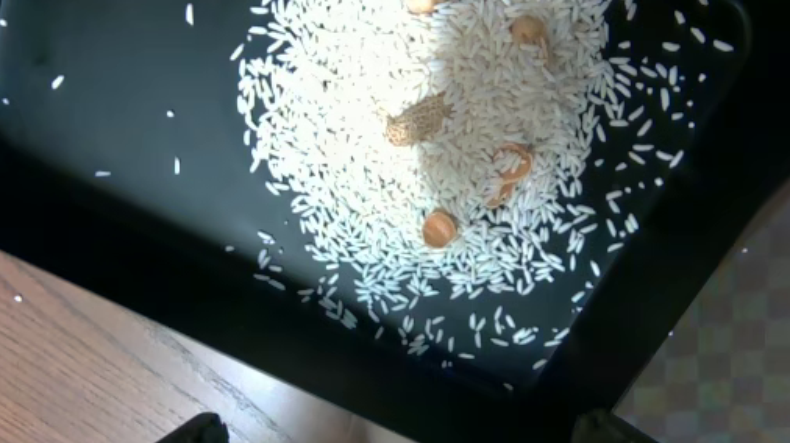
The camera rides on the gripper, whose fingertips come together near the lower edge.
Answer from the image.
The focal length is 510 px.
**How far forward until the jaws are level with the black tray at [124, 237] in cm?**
Something like 11.4 centimetres.

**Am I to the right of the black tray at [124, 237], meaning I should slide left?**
yes

